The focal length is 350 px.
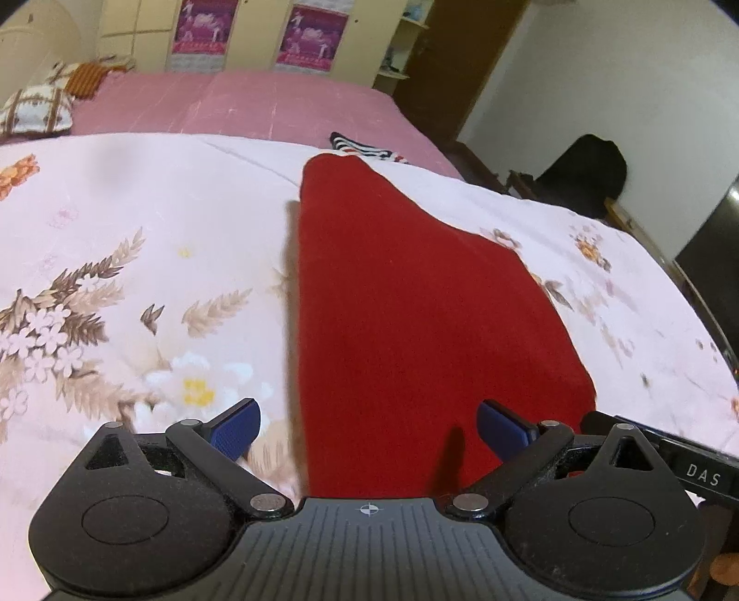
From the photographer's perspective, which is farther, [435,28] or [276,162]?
[435,28]

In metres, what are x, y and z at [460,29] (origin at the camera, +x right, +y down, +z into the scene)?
(0.786, -2.548, 2.145)

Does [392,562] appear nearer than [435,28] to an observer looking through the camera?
Yes

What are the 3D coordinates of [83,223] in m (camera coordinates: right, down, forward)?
(-0.239, -0.081, 0.206)

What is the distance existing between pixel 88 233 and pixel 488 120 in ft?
11.611

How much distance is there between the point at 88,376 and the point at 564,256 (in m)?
0.547

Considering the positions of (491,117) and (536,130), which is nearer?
(536,130)

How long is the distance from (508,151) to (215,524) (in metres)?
3.310

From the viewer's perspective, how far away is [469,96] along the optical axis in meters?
2.762

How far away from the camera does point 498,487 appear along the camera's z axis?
65 mm

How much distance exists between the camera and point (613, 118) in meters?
1.632

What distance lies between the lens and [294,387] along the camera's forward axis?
19.1cm

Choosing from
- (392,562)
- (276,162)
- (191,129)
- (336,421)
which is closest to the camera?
(392,562)

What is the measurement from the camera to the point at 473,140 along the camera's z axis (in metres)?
3.100

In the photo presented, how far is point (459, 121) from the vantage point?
9.789 feet

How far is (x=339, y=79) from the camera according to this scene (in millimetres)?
2036

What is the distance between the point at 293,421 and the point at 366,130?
1212mm

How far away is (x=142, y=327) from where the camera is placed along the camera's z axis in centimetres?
18.0

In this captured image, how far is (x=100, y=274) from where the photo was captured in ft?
0.617

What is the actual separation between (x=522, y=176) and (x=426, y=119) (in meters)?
1.389

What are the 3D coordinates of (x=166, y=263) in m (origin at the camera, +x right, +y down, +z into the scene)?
(-0.146, -0.041, 0.215)

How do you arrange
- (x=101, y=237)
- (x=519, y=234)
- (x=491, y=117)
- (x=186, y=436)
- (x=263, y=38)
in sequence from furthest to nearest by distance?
(x=491, y=117) > (x=263, y=38) > (x=519, y=234) > (x=101, y=237) > (x=186, y=436)

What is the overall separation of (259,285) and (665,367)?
0.547 meters
